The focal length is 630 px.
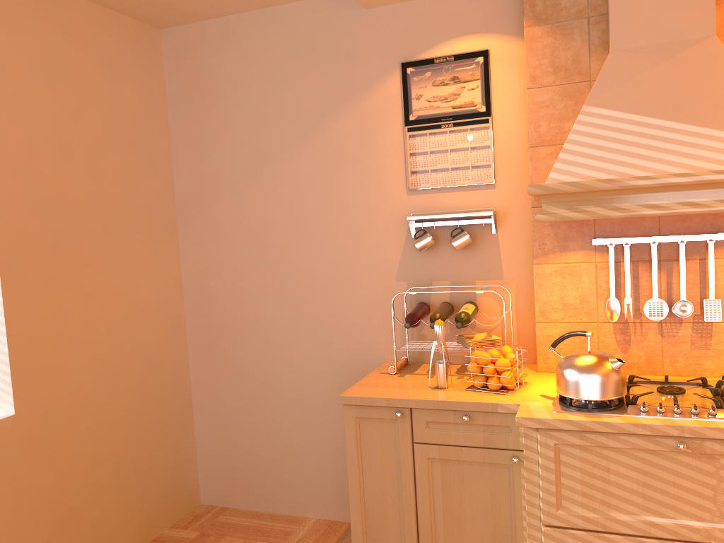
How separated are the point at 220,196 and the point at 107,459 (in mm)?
1438

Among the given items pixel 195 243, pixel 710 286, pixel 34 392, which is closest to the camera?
pixel 710 286

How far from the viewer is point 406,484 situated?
2539mm

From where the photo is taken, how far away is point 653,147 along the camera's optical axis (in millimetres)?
2101

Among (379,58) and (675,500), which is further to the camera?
(379,58)

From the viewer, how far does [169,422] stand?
3.42m

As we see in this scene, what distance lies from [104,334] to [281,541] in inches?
53.2

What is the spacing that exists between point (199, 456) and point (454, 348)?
65.6 inches

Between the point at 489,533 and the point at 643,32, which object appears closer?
the point at 643,32

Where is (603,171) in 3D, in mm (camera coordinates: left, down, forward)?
(-821, -340, 2131)

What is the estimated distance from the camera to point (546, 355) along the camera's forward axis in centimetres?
273

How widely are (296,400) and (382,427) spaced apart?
3.00 feet

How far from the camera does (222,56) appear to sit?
131 inches

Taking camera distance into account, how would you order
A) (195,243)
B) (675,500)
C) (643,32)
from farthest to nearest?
(195,243) → (643,32) → (675,500)

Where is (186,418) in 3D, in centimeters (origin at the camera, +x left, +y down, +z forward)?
(100, 84, 355)

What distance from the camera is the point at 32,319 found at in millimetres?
2617

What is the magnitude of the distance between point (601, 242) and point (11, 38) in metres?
2.55

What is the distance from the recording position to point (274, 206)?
10.8 feet

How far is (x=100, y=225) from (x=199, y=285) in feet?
2.27

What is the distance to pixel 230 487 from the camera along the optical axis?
357 cm

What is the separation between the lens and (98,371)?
2.95m

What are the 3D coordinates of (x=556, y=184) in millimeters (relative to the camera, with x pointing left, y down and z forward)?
(-657, -296, 2123)

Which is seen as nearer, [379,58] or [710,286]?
[710,286]
